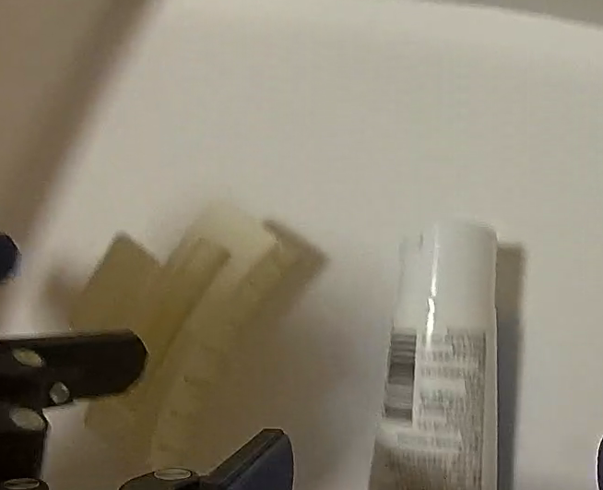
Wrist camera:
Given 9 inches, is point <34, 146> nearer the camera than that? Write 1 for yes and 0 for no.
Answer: 0
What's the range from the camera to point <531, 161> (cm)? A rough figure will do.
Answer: Somewhere near 22 centimeters.
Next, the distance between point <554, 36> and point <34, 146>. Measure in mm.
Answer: About 229 millimeters.
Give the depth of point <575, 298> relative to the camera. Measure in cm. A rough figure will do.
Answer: 20 centimeters or so.
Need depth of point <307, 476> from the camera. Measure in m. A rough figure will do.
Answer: It's about 0.21 meters away.
